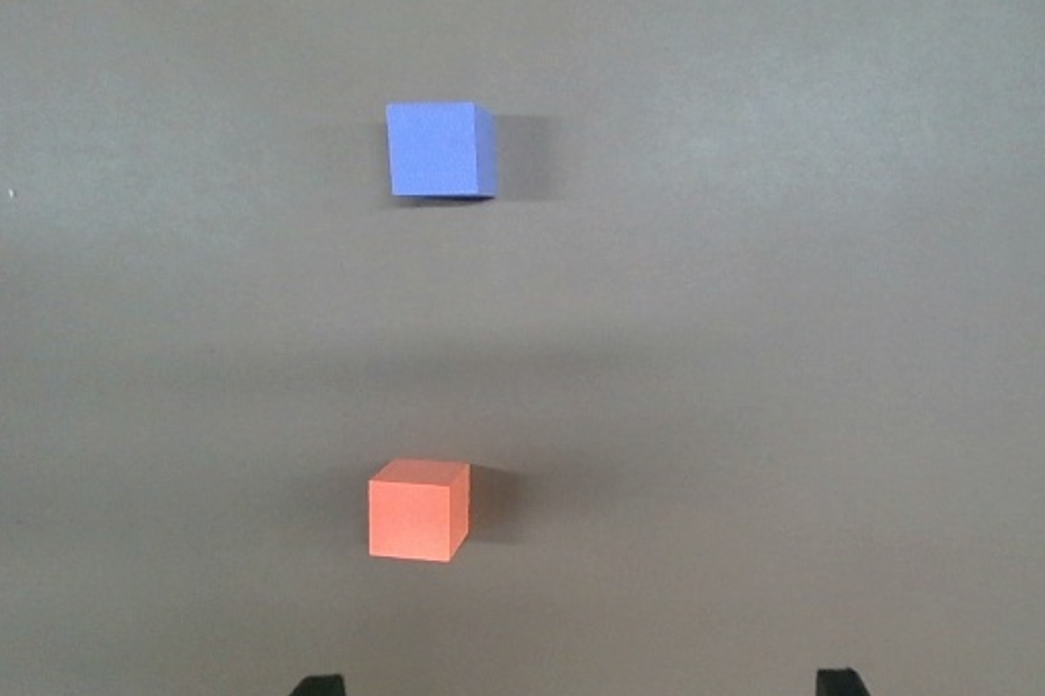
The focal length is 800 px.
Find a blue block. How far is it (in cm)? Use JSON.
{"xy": [440, 140], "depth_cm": 52.8}
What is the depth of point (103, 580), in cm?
69.0
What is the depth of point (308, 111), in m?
0.594
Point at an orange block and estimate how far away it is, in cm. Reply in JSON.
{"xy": [417, 495], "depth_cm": 59.3}
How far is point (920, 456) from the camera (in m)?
0.627
